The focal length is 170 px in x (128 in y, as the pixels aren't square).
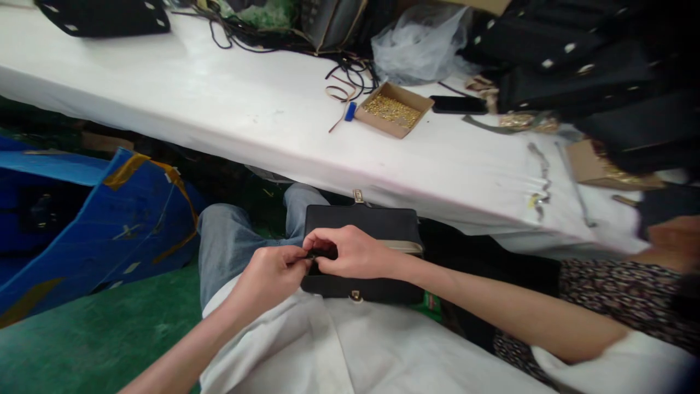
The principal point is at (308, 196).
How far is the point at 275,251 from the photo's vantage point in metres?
0.25

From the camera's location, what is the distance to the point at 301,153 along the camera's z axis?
40.0cm

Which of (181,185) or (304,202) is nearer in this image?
(304,202)

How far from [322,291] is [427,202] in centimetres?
34.9

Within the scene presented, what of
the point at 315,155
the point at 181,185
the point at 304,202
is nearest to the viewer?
the point at 315,155

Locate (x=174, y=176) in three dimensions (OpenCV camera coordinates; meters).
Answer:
(-0.488, -0.094, 0.615)

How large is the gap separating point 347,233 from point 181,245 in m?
0.87

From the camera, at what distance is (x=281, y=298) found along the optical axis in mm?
218

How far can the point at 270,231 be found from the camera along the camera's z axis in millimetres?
1044

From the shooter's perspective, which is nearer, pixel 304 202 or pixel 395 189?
pixel 395 189

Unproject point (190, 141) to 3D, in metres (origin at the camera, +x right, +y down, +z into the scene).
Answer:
(-0.354, -0.217, 0.507)

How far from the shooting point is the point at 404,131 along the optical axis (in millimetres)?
393

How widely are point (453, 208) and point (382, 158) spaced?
0.776ft

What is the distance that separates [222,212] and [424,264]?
493 mm

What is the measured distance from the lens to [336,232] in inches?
10.51

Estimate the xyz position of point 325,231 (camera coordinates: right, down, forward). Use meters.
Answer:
(0.027, 0.076, 0.281)

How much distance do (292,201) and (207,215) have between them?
254 mm

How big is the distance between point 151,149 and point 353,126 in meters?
1.20

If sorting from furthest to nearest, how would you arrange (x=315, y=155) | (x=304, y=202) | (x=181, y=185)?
1. (x=181, y=185)
2. (x=304, y=202)
3. (x=315, y=155)

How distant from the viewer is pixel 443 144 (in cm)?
42.7

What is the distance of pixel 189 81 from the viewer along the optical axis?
1.543 ft

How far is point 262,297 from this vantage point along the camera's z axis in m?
0.20
